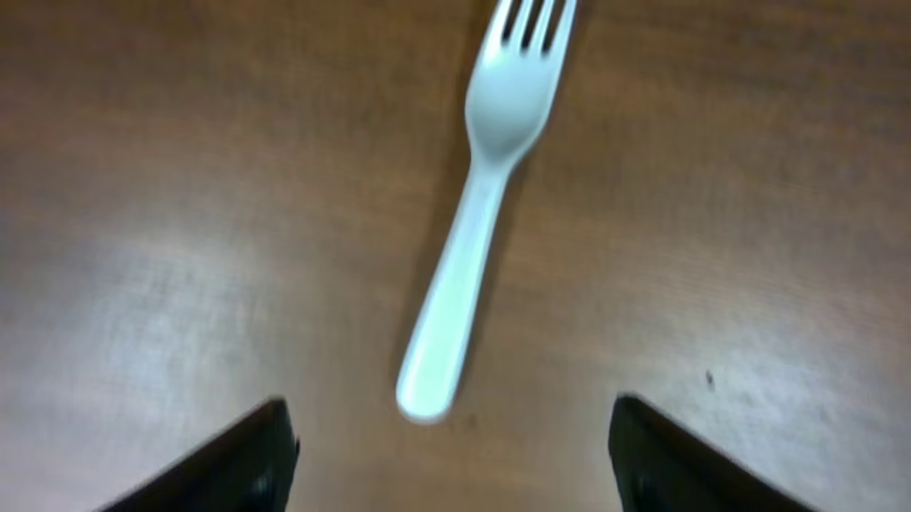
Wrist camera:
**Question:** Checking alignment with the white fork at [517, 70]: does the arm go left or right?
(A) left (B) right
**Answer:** (B)

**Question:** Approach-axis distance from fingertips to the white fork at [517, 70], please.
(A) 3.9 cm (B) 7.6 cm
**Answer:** (B)

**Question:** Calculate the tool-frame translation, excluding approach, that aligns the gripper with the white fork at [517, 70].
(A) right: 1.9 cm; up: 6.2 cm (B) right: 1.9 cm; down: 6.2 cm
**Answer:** (A)

